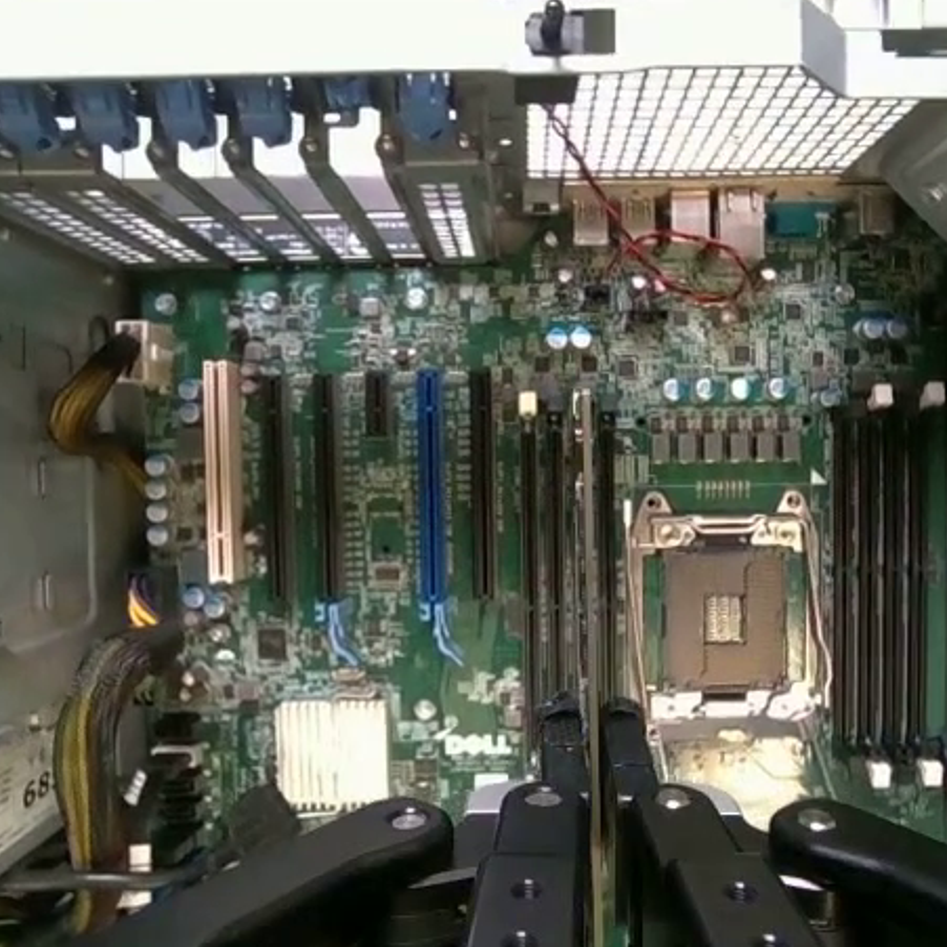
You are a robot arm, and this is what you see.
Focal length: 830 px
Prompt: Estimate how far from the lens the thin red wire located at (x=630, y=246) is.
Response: About 31.9 centimetres.

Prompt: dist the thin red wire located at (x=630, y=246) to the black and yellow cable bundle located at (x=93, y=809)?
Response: About 26.9 centimetres.

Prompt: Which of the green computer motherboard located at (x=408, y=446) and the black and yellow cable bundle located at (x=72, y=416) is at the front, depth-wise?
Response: The black and yellow cable bundle.

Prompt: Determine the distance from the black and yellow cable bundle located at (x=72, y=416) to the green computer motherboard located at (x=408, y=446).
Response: About 12.0 centimetres.

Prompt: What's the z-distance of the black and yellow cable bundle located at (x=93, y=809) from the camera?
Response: About 25.4 centimetres.

